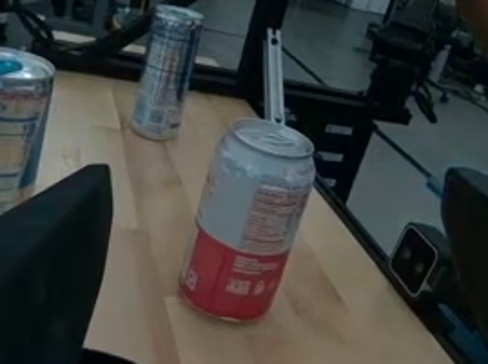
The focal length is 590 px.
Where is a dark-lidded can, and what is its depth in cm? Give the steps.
Position in the image: (175, 35)
Endpoints: (152, 139), (181, 8)
Apparent size = √((181 - 152)² + (139 - 8)²) = 134 px
Real size ≈ 14.2 cm
Depth = focal length × real size / apparent size = 590 × 14.2 / 134 = 62.5 cm
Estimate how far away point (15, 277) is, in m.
0.068
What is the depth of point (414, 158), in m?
3.371
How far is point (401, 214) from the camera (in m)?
2.676
